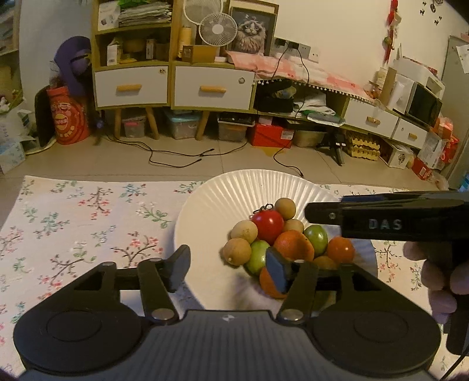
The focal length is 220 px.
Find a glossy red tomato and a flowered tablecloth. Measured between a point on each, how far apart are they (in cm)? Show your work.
Glossy red tomato: pixel (268, 224), depth ≈ 21.3 cm
Flowered tablecloth: pixel (73, 223), depth ≈ 21.8 cm
Offset in the image plane ≈ 22.8 cm
Depth offset = 21.8 - 21.3 = 0.5 cm
Total distance = sqrt(offset in the image plane^2 + depth offset^2) = sqrt(22.8^2 + 0.5^2) = 22.8 cm
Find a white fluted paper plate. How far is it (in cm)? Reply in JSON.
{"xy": [205, 205], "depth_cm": 22.1}
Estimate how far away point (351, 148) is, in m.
1.168
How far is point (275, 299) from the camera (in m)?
0.171
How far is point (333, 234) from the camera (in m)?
0.232
